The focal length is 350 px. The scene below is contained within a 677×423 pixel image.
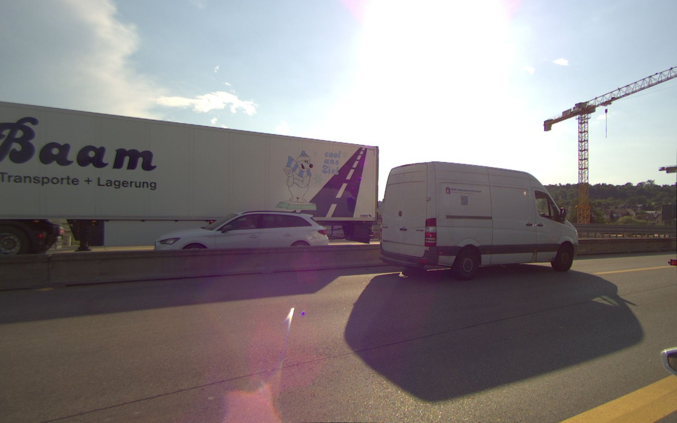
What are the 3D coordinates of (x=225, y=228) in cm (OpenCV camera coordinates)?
(-306, 36, 919)

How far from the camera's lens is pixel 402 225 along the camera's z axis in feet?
23.8

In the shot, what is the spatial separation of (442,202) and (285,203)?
6.28 metres

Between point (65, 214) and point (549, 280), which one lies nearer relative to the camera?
point (549, 280)

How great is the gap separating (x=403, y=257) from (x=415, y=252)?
0.94 ft

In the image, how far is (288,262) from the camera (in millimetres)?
8432

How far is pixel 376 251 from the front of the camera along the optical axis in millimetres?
7834

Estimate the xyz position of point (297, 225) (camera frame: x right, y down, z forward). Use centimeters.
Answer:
(-119, 30, 957)

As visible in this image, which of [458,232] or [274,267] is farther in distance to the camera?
[274,267]

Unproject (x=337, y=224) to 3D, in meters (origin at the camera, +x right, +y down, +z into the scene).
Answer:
(-0.10, 0.30, 10.21)

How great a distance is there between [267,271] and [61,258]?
3865 millimetres

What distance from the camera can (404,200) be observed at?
7.13 m

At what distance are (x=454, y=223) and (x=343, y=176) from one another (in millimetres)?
6349

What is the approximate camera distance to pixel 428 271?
843 centimetres

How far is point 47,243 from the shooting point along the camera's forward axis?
953 centimetres

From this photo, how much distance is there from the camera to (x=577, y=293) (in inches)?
254

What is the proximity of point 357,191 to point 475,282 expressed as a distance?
7.02m

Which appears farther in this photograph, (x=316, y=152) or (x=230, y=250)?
(x=316, y=152)

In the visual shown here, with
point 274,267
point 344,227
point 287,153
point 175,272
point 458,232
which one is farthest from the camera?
point 287,153

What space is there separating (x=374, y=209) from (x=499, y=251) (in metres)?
3.17

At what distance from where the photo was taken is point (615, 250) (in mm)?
14475

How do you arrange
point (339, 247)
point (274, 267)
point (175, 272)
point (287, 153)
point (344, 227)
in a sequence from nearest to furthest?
point (175, 272), point (274, 267), point (339, 247), point (344, 227), point (287, 153)

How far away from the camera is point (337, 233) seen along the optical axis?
33.1ft
